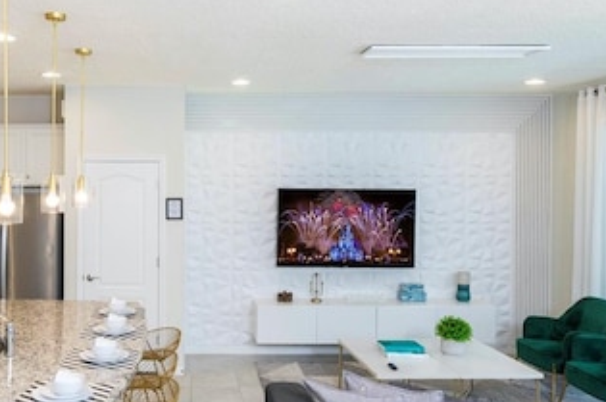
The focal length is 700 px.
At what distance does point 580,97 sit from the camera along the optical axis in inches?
266

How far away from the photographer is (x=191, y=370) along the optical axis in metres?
6.59

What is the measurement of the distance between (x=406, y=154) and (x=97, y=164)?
322 cm

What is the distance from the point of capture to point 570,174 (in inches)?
287

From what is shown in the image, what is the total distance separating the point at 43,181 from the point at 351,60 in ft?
10.2

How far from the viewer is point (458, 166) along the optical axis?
25.1 feet

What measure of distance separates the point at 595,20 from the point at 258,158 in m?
3.69

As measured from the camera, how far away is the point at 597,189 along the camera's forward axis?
6376 mm

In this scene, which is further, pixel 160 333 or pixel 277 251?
pixel 277 251

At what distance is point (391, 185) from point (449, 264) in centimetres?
104

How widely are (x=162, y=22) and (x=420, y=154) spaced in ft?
13.5

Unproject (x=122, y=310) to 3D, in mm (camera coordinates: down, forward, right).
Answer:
(706, 4355, -1166)

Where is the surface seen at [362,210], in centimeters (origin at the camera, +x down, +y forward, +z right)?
(11, 740, 59)

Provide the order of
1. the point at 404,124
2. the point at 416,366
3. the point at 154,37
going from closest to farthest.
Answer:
the point at 154,37 → the point at 416,366 → the point at 404,124

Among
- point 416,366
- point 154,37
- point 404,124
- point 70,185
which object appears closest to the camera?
point 154,37

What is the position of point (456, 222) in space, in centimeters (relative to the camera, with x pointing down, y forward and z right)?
(24, 766, 158)

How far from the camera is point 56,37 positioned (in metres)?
4.31

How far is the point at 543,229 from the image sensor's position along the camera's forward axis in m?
7.47

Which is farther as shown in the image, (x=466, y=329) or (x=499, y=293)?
(x=499, y=293)

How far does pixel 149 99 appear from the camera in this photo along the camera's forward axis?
637 centimetres

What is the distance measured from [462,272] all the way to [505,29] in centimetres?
356

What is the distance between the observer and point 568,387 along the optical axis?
6.42 metres

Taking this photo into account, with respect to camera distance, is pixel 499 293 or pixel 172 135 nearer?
pixel 172 135
